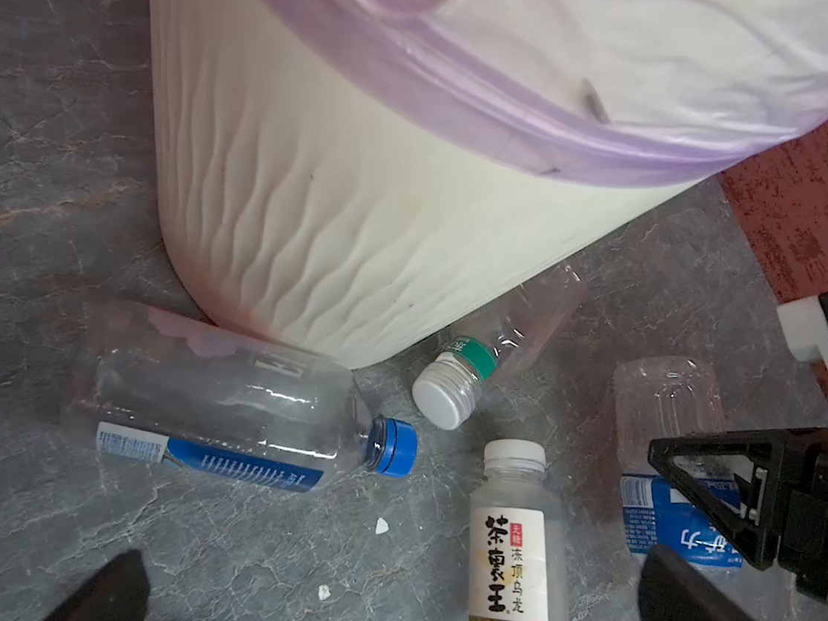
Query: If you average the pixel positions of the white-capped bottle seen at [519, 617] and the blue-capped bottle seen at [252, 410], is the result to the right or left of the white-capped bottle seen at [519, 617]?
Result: left
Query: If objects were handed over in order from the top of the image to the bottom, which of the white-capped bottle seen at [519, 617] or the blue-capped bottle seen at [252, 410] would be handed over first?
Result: the blue-capped bottle
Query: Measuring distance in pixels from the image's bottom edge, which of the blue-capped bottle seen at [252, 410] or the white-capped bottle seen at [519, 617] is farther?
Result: the blue-capped bottle
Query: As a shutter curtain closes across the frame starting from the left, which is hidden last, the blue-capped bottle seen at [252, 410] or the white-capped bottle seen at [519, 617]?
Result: the white-capped bottle
